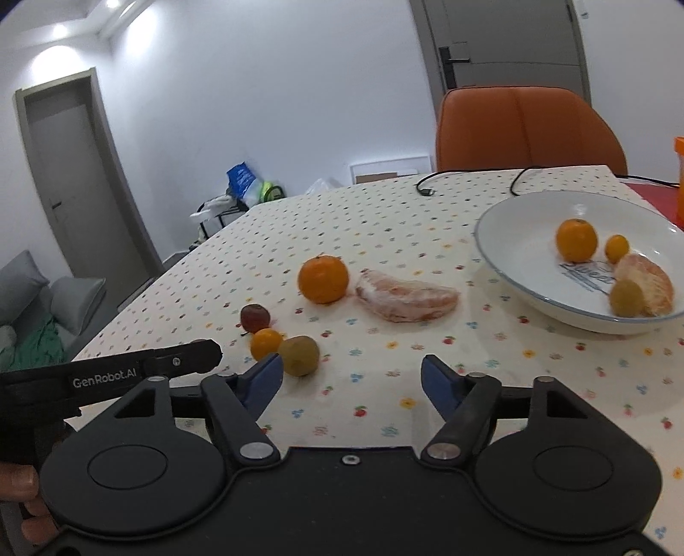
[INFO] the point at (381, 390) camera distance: 0.18 metres.
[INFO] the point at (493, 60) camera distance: 1.20 metres.
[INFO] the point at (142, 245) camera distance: 2.31 metres.
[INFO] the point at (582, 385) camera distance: 0.14 metres.
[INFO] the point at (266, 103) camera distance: 1.68 metres.
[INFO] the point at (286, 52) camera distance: 1.46 metres.
